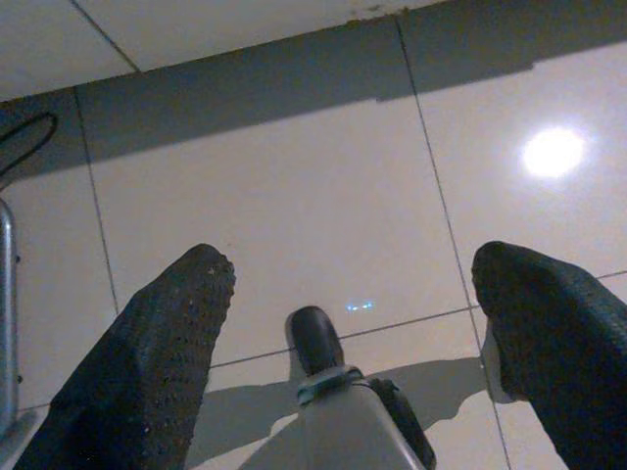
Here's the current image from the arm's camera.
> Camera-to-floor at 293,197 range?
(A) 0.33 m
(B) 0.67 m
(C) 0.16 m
B
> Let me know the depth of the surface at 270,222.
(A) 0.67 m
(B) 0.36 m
A
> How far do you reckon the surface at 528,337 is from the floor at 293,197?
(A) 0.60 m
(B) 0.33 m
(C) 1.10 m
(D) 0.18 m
A
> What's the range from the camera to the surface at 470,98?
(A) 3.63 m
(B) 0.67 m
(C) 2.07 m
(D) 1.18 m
B
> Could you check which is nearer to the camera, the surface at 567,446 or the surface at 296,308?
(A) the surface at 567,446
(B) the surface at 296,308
A
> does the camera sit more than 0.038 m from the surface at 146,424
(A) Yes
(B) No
A
